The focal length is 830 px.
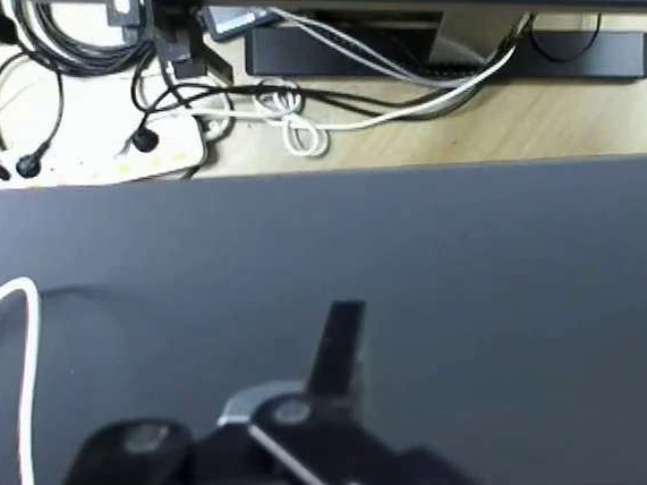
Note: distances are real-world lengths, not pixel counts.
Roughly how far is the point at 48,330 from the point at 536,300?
29.8cm

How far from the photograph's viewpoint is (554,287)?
1.666 feet

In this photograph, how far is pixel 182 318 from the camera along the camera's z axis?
20.67 inches

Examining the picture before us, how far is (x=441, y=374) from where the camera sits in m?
0.516

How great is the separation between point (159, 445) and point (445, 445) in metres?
0.432

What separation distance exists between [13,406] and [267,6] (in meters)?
0.288

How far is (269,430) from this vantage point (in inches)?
4.48

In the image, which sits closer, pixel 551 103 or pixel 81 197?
pixel 81 197

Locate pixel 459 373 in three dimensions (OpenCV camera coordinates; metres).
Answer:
(0.085, 0.082, 0.516)

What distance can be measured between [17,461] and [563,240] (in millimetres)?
357

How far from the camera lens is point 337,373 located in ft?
0.426

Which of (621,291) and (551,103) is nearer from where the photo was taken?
(621,291)

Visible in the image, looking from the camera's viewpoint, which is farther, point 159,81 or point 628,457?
point 159,81

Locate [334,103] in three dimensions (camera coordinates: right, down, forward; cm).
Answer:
(2.0, -22.1, 133.2)

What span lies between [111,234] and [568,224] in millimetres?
279

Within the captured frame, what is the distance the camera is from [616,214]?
1.648 feet

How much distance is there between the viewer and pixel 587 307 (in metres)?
0.507

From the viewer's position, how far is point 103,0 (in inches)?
19.79

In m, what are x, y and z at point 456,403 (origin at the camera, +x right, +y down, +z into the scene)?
(0.084, 0.102, 0.517)

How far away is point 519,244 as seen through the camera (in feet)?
1.667

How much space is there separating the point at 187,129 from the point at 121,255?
2.687 ft
